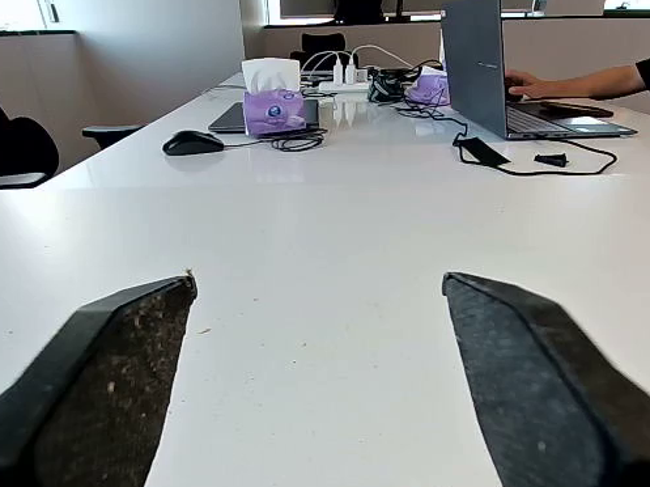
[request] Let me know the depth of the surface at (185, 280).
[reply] 9.4 centimetres
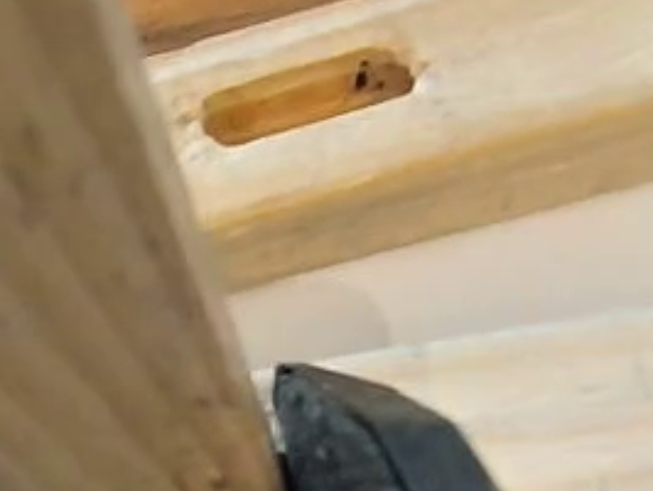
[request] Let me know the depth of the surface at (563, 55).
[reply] 13.5 centimetres
